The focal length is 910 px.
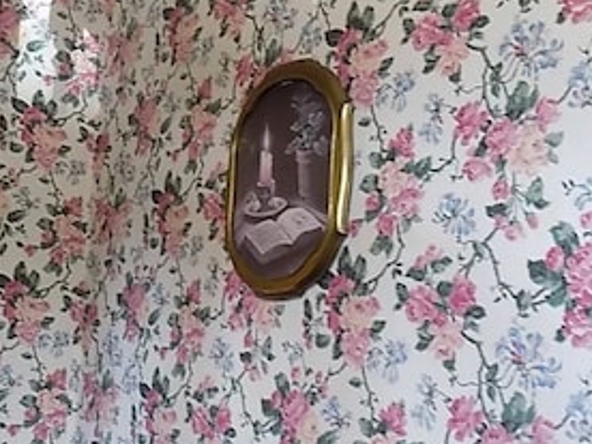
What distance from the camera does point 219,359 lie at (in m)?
1.49

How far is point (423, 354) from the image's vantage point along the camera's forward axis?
45.9 inches

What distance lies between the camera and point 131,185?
5.85ft

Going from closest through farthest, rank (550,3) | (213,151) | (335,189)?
(550,3) → (335,189) → (213,151)

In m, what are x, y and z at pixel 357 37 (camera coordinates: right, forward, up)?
(0.09, 1.34, 0.27)

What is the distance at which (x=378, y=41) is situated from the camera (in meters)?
1.30

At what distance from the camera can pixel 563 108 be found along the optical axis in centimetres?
105

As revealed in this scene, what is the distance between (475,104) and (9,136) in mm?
1002

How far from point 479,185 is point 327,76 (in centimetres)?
33

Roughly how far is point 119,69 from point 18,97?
222 mm

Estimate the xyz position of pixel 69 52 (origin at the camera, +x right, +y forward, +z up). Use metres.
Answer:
(-0.48, 1.88, 0.36)

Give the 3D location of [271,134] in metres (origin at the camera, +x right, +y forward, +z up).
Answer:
(-0.04, 1.45, 0.14)

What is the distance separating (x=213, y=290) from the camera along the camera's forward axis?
1.53 meters

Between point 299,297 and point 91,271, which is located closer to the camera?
point 299,297

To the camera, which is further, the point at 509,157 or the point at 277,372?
the point at 277,372

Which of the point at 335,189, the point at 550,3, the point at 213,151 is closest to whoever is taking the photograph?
the point at 550,3

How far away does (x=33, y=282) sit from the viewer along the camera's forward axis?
1773mm

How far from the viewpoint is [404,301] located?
120cm

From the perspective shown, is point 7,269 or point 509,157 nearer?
point 509,157

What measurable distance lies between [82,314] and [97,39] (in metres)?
0.59

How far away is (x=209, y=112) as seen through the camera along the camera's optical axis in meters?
1.62

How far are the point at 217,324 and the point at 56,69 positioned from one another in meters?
0.70

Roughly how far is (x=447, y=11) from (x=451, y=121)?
0.15m
